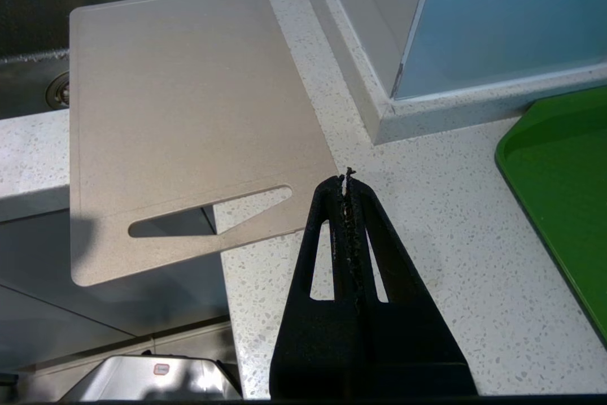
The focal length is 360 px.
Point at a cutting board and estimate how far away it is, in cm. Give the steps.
Position in the image: (188, 117)
Edges: (69, 143), (325, 138)
Apparent size = √((325 − 69)² + (143 − 138)²) = 256 px
True size ≈ 26.4 cm
Depth = focal length × true size / apparent size = 360 × 26.4 / 256 = 37.1 cm
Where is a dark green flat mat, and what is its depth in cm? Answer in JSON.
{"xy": [601, 224], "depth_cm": 33.6}
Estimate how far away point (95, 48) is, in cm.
43.9
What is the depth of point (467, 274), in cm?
31.0
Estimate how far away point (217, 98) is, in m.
0.396
